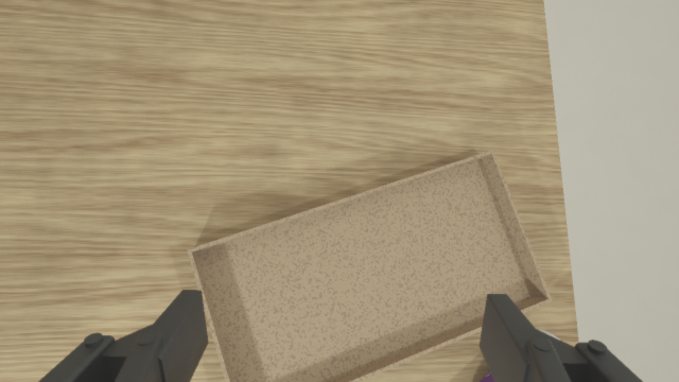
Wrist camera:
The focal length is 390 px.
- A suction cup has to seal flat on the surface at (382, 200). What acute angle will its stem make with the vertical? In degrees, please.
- 0 degrees.
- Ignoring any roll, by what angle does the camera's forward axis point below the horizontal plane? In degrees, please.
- 78 degrees.
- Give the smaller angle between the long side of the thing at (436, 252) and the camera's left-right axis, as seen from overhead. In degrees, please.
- 19 degrees.
